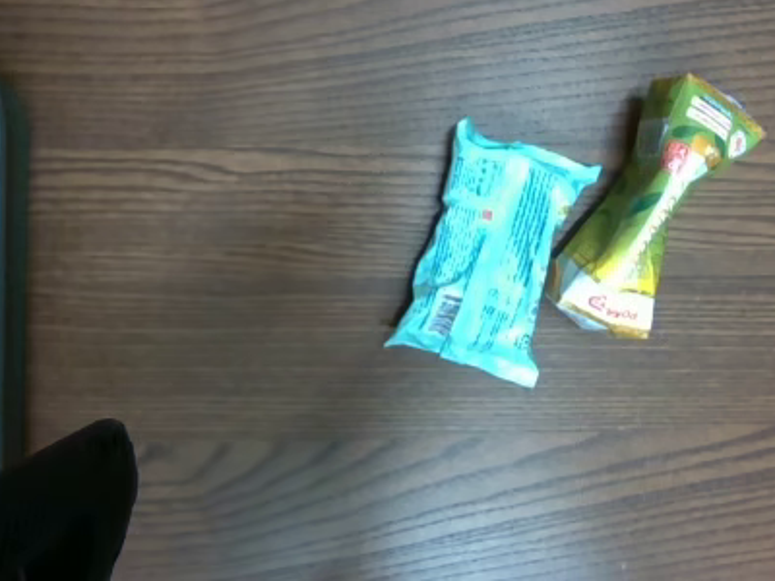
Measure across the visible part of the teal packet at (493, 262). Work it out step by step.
Real size ≈ 12.1 cm
Opposite edges: (460, 363), (531, 146)
Apparent size = sqrt((531 - 460)^2 + (363 - 146)^2) = 228 px
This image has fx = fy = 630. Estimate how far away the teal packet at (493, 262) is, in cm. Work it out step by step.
Depth = focal length * real size / apparent size = 630 * 12.1 / 228 = 33.4 cm
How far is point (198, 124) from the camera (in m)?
0.34
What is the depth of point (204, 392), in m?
0.35
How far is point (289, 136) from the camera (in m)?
0.34
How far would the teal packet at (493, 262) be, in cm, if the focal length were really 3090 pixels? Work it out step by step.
Depth = focal length * real size / apparent size = 3090 * 12.1 / 228 = 164.0 cm
